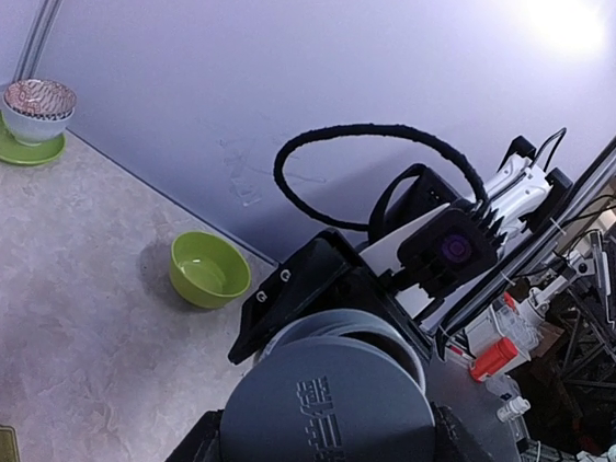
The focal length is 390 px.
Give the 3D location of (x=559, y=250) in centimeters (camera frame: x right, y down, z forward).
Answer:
(50.0, 3.7, 65.9)

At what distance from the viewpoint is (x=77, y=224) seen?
44.6 cm

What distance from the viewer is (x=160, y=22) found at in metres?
0.559

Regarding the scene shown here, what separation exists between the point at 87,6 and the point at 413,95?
0.608m

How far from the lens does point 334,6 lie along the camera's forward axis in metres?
0.529

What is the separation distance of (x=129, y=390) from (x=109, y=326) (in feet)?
0.253

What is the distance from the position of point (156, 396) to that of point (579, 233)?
30.57 inches

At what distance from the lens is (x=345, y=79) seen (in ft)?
1.910

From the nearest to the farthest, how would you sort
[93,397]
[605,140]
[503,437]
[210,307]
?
[93,397] → [210,307] → [605,140] → [503,437]

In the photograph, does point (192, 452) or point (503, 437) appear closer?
point (192, 452)

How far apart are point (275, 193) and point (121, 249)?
0.301 metres

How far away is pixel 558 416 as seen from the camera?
233.5cm

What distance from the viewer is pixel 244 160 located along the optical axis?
2.176 feet

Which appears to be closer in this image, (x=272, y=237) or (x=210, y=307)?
(x=210, y=307)

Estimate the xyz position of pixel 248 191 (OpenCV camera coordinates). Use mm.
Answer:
(-107, -72, 689)

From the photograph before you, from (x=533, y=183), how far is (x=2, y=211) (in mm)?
633

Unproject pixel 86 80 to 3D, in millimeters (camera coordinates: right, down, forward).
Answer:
(-421, -285, 613)

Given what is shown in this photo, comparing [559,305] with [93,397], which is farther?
[559,305]

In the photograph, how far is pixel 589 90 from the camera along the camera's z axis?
0.529m

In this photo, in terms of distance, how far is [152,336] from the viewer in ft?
1.324

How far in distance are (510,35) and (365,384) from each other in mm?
637

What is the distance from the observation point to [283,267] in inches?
8.17

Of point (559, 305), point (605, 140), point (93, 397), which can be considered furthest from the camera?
point (559, 305)
